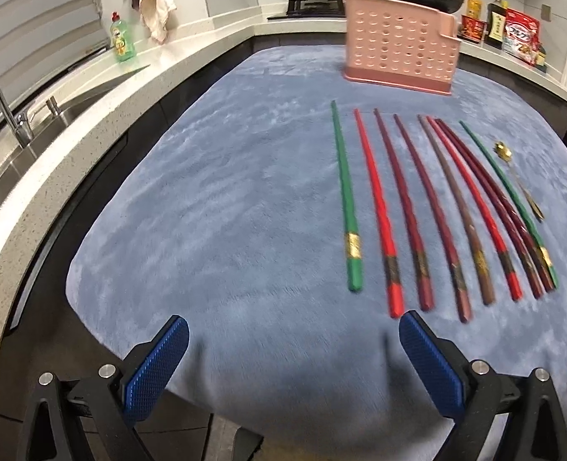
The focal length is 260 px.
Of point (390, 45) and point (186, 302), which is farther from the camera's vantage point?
point (390, 45)

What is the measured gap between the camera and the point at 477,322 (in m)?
0.122

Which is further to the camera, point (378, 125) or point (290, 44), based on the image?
point (290, 44)

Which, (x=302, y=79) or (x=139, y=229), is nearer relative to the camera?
(x=139, y=229)

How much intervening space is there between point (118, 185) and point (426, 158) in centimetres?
36.6

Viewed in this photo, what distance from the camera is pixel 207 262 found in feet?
0.558

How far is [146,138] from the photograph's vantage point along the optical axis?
1.121 ft

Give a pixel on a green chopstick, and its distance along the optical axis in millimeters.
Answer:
(345, 193), 191 millimeters

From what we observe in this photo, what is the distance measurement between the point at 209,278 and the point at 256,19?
3.332 ft

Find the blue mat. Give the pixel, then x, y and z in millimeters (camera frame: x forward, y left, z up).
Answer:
(216, 218), at (193, 52, 9)

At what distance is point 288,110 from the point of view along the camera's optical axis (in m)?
0.288

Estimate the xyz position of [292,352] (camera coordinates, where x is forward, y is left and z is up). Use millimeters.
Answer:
(130, -4, -66)

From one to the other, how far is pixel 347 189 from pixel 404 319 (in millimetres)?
115

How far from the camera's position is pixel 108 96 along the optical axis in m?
0.313

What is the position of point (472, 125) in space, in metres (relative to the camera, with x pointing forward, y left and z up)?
(0.258, -0.252, 0.144)

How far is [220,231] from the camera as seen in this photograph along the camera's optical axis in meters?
0.185

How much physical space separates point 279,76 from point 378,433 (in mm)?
459

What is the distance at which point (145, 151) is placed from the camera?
1.124ft

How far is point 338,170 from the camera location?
21.1cm

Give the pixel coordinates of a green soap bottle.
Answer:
(122, 42)
